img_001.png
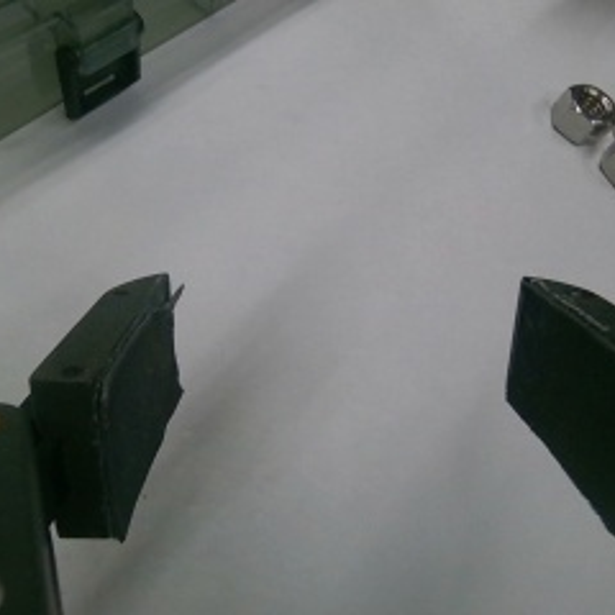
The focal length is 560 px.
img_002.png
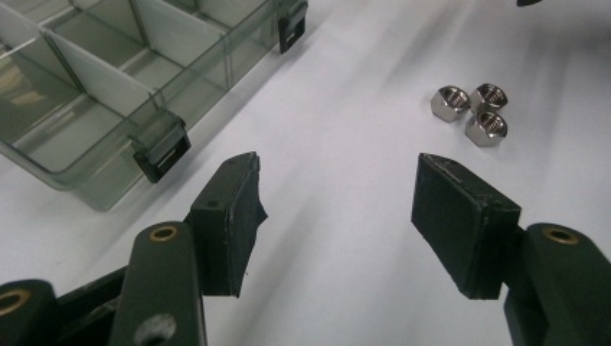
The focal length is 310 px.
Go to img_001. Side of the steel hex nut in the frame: right.
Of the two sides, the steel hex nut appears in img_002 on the right.
